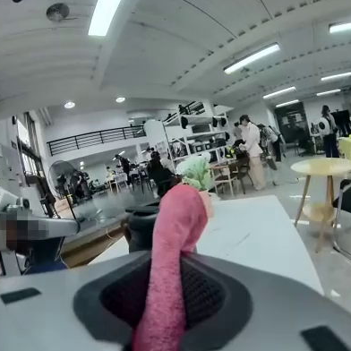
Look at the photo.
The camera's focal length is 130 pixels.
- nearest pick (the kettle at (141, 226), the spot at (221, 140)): kettle at (141, 226)
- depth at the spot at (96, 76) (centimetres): 186.2
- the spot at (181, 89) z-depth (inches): 132.7
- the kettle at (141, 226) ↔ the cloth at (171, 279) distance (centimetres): 14.7
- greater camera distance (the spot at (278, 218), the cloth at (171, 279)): spot at (278, 218)
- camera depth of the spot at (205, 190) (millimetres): 585
